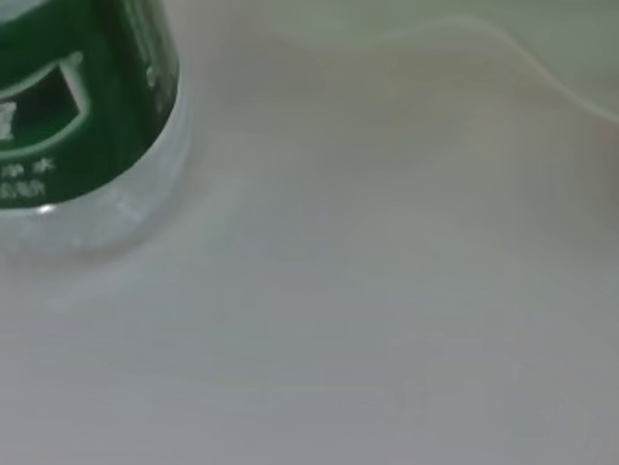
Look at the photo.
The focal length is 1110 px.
The depth of the spot at (394, 63) is 26.6 cm.
The camera sees the spot at (76, 438) at a depth of 22.9 cm.
A straight line from the spot at (394, 63) to the spot at (202, 8) would be 4.9 cm long.
The distance from the camera to the spot at (440, 83) comes out to 26.2 cm.
In this image, the depth of the spot at (202, 8) is roughly 27.5 cm.
With the spot at (17, 110) set to zero depth, the spot at (220, 268) sits at 5.1 cm.
